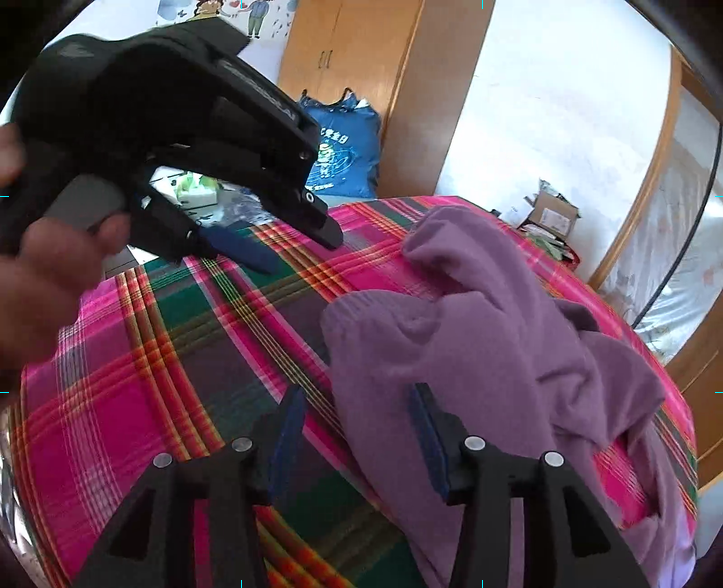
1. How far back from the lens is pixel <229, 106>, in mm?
About 63 millimetres.
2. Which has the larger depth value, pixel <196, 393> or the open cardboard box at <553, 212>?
The open cardboard box at <553, 212>.
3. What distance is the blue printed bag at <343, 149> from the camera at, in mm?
About 590 millimetres.
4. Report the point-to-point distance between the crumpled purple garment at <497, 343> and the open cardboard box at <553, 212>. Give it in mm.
About 1150 millimetres.
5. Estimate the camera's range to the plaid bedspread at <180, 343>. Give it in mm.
About 153 millimetres.
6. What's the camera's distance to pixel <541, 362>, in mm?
About 150 millimetres.
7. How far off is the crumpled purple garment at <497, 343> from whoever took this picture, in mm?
About 133 millimetres.
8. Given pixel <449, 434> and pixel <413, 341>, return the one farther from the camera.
Pixel <413, 341>.
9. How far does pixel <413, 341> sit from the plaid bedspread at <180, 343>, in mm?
About 145 millimetres.
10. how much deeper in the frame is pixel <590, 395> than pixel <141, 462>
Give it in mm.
About 48 millimetres.
